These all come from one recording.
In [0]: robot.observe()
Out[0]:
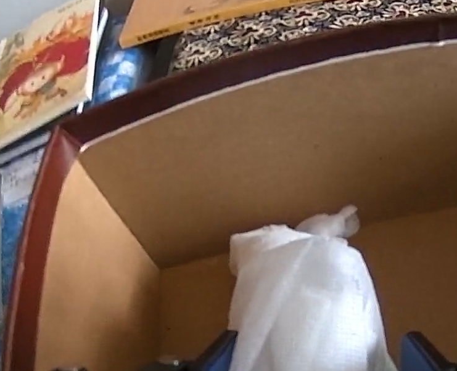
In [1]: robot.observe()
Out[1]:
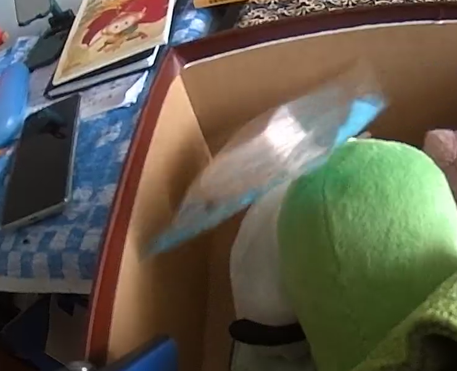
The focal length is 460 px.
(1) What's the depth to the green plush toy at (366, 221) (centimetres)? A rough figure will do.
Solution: 15 cm.
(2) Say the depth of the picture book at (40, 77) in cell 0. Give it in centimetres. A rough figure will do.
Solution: 41 cm.
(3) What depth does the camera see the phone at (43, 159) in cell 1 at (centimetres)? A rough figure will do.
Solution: 42 cm.
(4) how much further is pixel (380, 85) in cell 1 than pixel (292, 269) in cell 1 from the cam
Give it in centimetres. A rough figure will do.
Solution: 10 cm.
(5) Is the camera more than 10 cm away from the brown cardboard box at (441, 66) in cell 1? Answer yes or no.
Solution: Yes.
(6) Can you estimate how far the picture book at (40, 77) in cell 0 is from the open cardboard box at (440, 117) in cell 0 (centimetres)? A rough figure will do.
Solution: 37 cm.
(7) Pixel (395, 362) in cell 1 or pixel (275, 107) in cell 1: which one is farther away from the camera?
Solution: Pixel (275, 107) in cell 1.
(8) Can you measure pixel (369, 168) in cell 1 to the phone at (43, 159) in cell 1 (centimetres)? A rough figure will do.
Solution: 35 cm.
